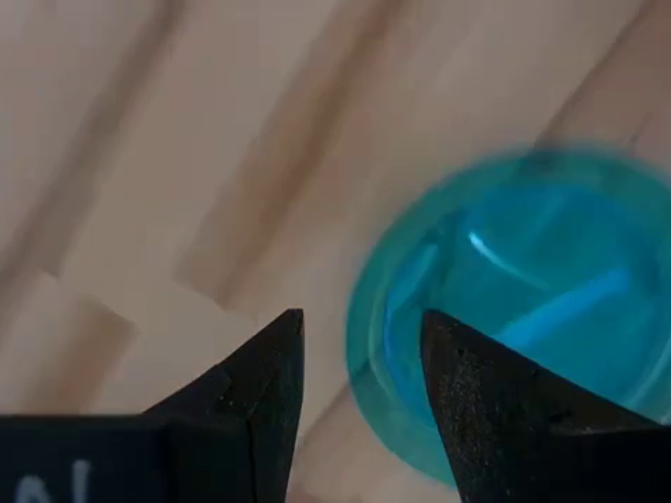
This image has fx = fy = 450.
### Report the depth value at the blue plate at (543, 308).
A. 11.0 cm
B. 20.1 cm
B.

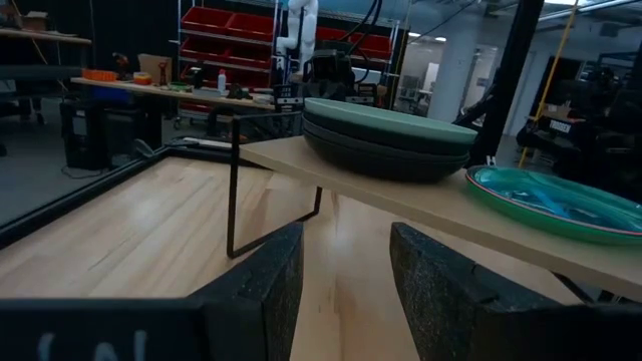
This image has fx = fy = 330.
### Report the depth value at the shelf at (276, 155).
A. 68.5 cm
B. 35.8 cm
B.

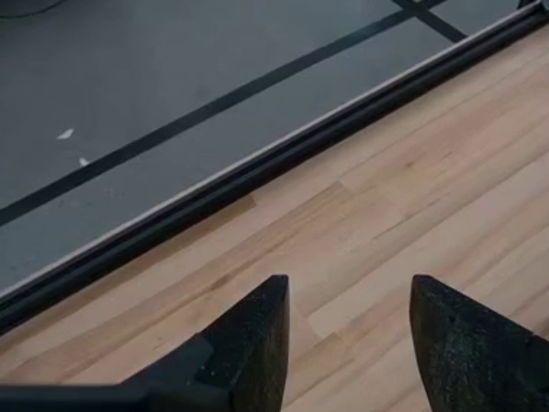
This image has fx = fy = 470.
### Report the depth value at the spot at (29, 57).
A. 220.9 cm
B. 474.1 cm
A.

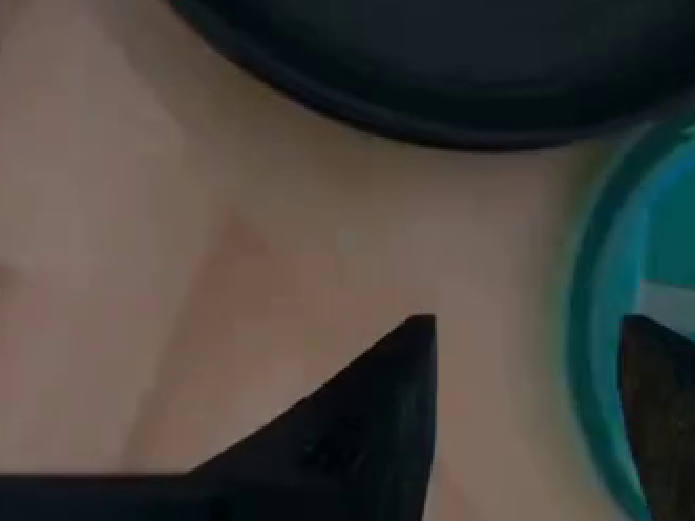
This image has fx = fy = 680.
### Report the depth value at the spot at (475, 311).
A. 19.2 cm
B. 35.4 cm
A.

